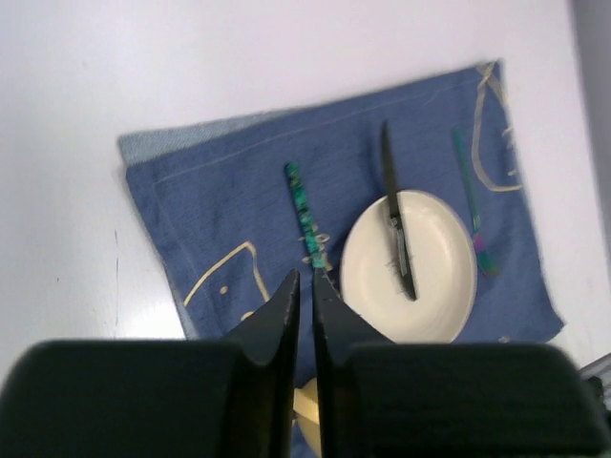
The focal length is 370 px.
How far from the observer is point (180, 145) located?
1.145 feet

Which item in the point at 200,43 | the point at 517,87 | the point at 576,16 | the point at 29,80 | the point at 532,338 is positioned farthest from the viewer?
the point at 576,16

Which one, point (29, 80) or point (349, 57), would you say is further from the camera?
point (349, 57)

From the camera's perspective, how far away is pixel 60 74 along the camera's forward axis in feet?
1.020

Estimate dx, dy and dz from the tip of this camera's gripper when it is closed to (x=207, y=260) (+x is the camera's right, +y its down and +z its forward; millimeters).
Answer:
(-93, 10, 202)

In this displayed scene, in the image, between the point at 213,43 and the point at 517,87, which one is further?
the point at 517,87

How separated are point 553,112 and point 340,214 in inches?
18.66

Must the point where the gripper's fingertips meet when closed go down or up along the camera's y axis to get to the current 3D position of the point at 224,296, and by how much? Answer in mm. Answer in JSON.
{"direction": "down", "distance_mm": 44}

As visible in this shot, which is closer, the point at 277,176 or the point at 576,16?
the point at 277,176

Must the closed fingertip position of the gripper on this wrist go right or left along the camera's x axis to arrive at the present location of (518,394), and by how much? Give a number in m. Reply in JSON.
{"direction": "right", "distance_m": 0.019}

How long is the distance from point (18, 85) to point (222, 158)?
173 mm

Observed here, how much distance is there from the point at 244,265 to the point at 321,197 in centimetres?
11.3

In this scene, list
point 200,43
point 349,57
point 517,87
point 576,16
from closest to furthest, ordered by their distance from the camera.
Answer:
point 200,43 → point 349,57 → point 517,87 → point 576,16

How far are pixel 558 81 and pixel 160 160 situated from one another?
2.205 ft

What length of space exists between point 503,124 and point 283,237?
1.319 ft

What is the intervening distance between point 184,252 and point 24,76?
19.4 centimetres

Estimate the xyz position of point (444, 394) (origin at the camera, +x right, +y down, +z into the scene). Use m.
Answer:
(0.011, 0.013, 0.030)

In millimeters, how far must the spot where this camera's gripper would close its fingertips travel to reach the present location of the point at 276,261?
230

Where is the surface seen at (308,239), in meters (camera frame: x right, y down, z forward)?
(0.001, 0.009, 0.391)

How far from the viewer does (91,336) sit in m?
0.309

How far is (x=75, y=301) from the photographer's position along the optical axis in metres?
0.305

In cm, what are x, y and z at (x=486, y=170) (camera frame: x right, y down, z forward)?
(25.9, -8.9, 53.1)

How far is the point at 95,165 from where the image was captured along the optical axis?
12.52 inches

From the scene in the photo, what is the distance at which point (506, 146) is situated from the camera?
21.81 inches

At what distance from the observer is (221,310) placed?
0.353m

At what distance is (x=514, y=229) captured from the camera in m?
0.540

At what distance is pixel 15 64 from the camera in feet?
0.978
